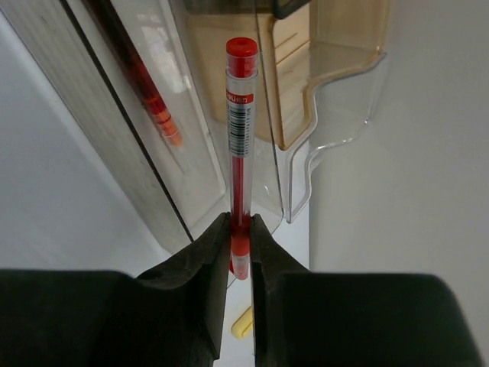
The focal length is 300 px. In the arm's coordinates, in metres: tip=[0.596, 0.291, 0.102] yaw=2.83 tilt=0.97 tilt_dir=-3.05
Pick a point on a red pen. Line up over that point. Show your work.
Red pen: at (241, 49)
Where the gripper would land: (142, 172)
Error right in the picture ≈ -0.024 m, ignoring height (the point only appears right of the landing spot because of the viewpoint)
Error up in the picture ≈ 0.082 m
Picture right, in the arm's axes = (cos(yaw), sin(yaw)) = (cos(2.83), sin(2.83)) = (-0.952, 0.307)
Picture up, in the arm's axes = (-sin(yaw), cos(yaw)) = (-0.307, -0.952)
Move = error right × picture right + error up × picture up = -0.024 × (-0.952, 0.307) + 0.082 × (-0.307, -0.952) = (-0.002, -0.085) m
Target = tip + move = (0.596, 0.291) + (-0.002, -0.085) = (0.594, 0.206) m
Length of the move = √((-0.002)² + (-0.085)²) = 0.085 m
Lined up already (within 0.02 m)? 0.085 ≥ 0.02, so no
